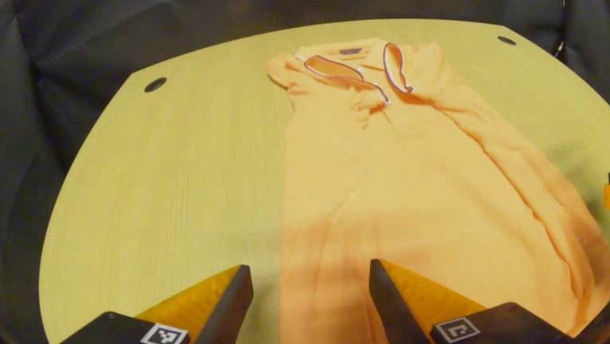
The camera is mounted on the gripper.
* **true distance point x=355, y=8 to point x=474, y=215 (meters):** 0.626
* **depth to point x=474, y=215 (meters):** 0.188
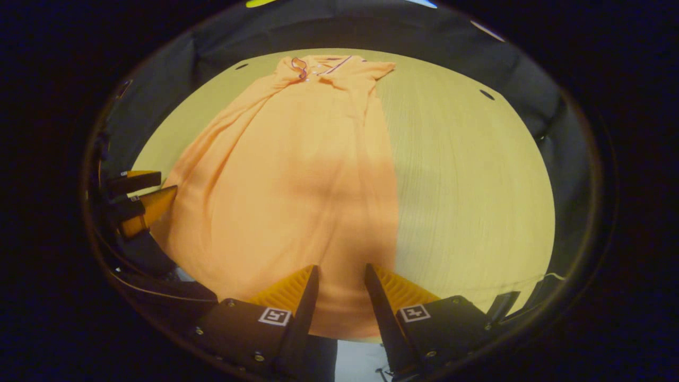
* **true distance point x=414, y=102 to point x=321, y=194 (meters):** 0.230
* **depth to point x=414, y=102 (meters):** 0.219
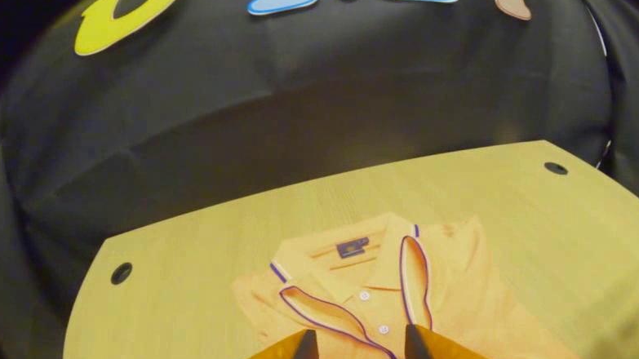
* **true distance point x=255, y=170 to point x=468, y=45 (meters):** 0.535
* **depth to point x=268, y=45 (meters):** 0.414
